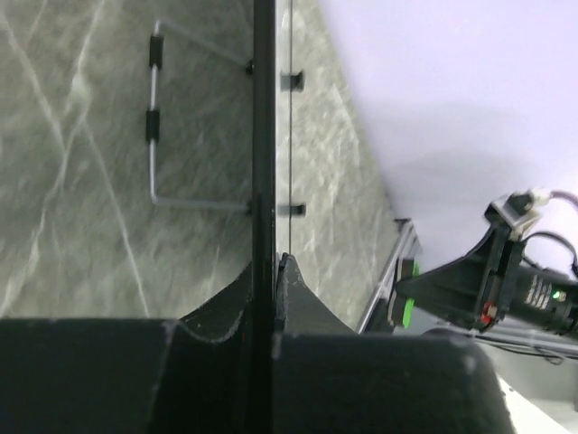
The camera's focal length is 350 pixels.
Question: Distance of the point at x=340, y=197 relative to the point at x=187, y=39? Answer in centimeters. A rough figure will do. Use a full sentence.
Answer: The 3D distance between the point at x=187, y=39 and the point at x=340, y=197 comes to 29 cm.

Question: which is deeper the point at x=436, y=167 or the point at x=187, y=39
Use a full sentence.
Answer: Of the point at x=436, y=167 and the point at x=187, y=39, the one with the larger depth is the point at x=436, y=167.

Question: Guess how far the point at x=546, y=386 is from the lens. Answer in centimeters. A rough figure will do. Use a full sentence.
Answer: The camera sees the point at x=546, y=386 at a depth of 98 cm.

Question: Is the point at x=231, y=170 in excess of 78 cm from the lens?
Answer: No

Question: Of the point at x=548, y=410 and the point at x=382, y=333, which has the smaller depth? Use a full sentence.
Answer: Of the point at x=548, y=410 and the point at x=382, y=333, the lower depth value goes to the point at x=382, y=333.

